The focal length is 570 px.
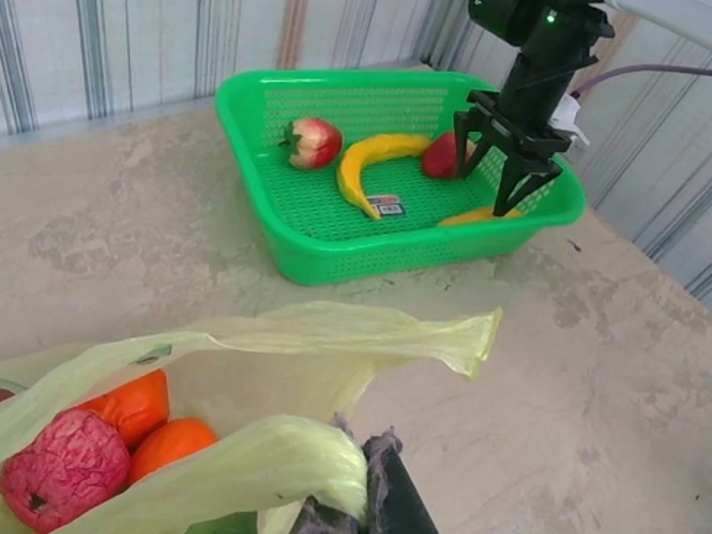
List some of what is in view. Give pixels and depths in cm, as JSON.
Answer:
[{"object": "red strawberry", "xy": [315, 141], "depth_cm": 64.1}, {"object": "curved yellow banana", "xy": [354, 167], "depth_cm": 66.0}, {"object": "pink-red fruit", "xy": [63, 463], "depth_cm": 32.7}]

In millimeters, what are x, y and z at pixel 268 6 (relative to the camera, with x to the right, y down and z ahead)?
(-112, -331, 722)

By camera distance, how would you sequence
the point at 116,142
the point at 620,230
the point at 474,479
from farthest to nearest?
1. the point at 620,230
2. the point at 116,142
3. the point at 474,479

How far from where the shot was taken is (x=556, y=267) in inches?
27.20

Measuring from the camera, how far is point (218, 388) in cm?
43.1

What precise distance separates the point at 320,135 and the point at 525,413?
1.198ft

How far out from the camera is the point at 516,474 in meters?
0.497

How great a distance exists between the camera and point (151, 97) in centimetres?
70.8

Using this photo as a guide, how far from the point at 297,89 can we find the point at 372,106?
106 millimetres

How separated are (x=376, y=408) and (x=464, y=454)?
8.6 centimetres

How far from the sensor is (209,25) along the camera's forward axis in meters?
0.690

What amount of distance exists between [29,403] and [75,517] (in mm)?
108

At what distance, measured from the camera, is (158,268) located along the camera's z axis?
540 mm

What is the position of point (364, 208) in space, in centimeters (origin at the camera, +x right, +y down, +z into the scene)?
(1.0, -6.6, 64.5)

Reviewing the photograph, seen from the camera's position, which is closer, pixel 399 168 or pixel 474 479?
pixel 474 479

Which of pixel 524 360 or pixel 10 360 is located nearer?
pixel 10 360

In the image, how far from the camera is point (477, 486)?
482mm

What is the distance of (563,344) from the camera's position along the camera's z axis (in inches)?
24.10
